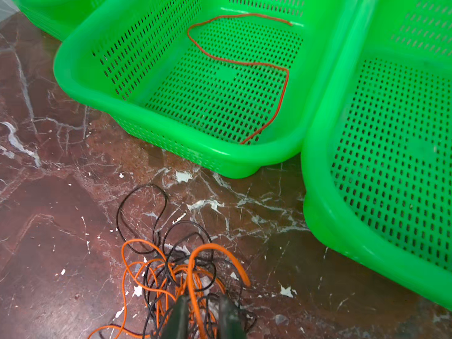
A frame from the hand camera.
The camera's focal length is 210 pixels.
Would you say the green basket seen at (403, 154) is left or right of the gripper?

Right

I'm the arm. In my wrist camera, how far is the green basket seen at (403, 154) above or below where I'm pointing? In cm, please.

Up: 1.1 cm

how far do the fingers have to go forward to get to the green basket seen at (403, 154)
In cm, please.

Approx. 16.3 cm

